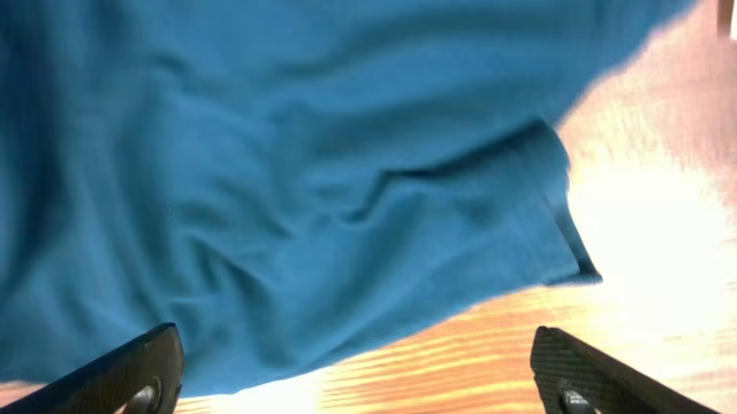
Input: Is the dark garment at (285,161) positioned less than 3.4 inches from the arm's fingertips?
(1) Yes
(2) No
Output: (2)
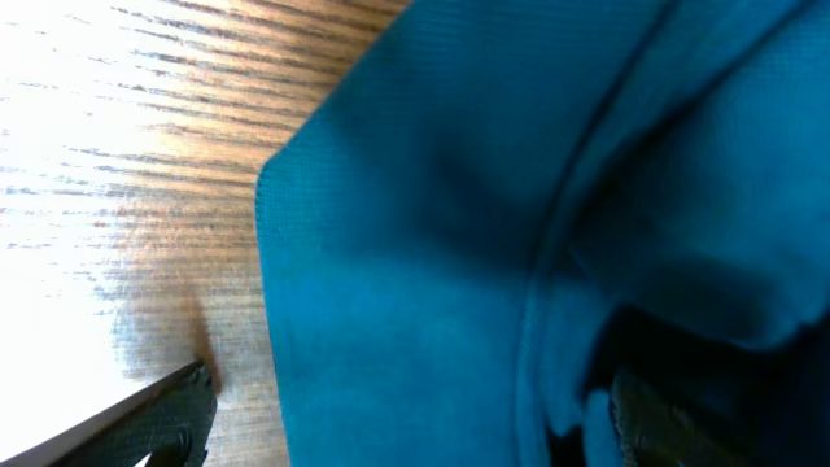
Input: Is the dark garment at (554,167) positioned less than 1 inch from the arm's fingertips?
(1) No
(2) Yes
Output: (1)
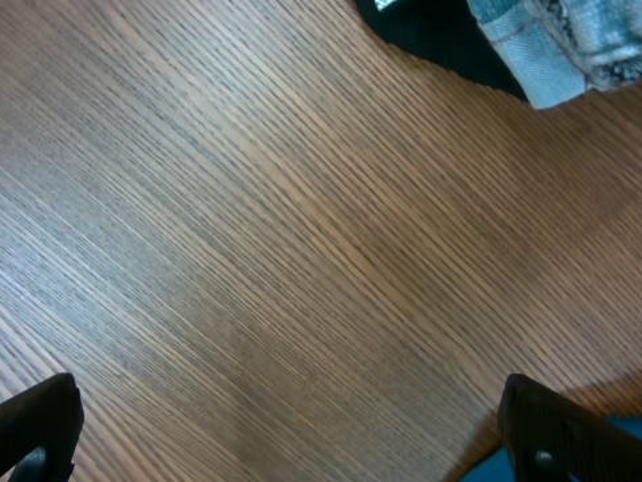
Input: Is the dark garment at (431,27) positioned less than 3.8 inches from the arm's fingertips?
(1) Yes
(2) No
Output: (2)
